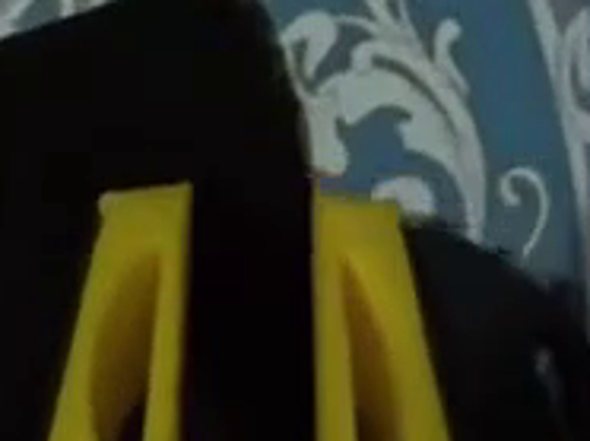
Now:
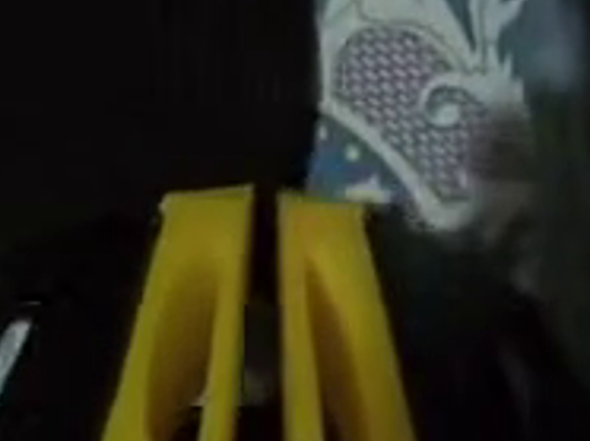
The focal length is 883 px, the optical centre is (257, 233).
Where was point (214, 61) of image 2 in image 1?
out of view
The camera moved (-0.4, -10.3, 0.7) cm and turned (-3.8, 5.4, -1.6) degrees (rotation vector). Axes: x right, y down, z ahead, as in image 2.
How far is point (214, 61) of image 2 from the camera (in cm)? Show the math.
Same point in image 1: out of view, so can't triangulate
Depth by eye ≈ 20.4 cm
